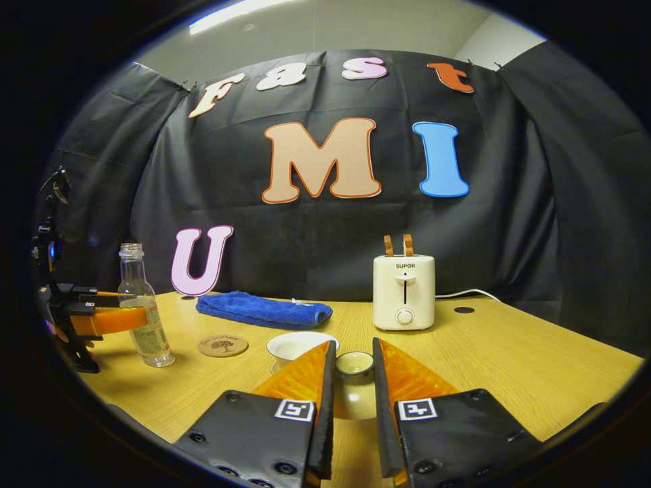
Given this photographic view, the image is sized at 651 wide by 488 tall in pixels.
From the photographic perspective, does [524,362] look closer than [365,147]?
Yes

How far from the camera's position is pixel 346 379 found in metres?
0.10

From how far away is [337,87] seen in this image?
2.354 ft

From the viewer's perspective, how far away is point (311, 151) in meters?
0.70

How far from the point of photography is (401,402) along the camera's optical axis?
5.9 cm

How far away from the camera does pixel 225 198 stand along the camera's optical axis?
80.2 centimetres

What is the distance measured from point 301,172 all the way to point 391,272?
0.50 m

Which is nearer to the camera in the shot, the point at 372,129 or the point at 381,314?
the point at 381,314

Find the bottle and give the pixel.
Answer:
[152, 340]

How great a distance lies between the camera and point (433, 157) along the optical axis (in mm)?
656

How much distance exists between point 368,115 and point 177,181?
3.055 ft

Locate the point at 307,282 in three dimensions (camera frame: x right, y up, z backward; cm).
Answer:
(-6.7, -15.8, -77.1)

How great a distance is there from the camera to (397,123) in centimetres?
67.2

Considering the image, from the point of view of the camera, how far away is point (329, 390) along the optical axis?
0.259 feet

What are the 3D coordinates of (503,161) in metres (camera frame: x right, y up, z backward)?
(0.673, 0.380, -0.579)

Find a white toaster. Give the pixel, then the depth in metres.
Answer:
(404, 291), 0.416 metres

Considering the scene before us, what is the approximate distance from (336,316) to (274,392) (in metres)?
0.53

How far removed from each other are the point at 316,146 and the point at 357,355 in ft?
2.44

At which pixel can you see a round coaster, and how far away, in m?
(222, 346), 0.340 m

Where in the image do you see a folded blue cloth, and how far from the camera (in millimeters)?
[264,310], 502 millimeters

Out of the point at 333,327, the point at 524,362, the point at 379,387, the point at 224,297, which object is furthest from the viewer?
the point at 224,297

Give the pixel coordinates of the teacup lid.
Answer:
(354, 400)
